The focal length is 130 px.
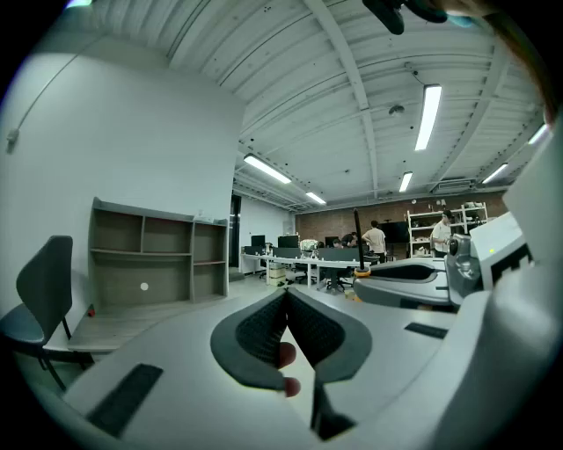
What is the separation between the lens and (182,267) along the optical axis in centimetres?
79.4

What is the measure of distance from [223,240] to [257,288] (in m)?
2.468

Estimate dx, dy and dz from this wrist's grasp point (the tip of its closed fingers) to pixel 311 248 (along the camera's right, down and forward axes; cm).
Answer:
(85.6, 65.2, 364.6)

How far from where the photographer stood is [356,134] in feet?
6.038

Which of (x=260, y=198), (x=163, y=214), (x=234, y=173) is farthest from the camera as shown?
(x=260, y=198)

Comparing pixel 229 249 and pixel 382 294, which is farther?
pixel 229 249

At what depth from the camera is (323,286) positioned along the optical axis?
2.912m

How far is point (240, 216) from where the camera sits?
4157mm

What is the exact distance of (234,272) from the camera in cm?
375.4

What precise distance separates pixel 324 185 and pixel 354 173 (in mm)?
981

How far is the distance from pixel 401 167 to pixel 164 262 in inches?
174.14

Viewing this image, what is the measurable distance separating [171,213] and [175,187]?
0.188m

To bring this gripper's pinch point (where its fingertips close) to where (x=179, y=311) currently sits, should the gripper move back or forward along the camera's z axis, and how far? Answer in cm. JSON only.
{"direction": "forward", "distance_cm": 47.0}

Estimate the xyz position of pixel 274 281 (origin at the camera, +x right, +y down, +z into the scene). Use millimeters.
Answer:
(-182, 1489, 3256)

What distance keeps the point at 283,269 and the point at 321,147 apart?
306.2 cm

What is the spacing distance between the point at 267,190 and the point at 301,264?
2.367 meters

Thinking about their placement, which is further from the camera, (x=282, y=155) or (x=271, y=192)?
(x=271, y=192)

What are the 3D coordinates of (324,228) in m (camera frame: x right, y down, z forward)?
(1.752, 0.171, 5.375)

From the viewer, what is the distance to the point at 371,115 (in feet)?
4.591

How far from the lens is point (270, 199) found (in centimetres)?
485.8

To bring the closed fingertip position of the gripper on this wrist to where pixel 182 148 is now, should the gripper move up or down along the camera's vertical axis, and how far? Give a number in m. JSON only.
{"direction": "up", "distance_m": 0.646}

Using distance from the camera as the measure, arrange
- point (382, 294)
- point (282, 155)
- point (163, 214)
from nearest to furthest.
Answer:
point (382, 294)
point (163, 214)
point (282, 155)

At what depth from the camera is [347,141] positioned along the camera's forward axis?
202.6cm

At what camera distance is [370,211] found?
4.496 metres

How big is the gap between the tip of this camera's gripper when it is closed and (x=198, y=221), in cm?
91.7

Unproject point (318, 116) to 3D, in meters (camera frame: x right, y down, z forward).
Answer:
(0.534, -1.562, 1.580)
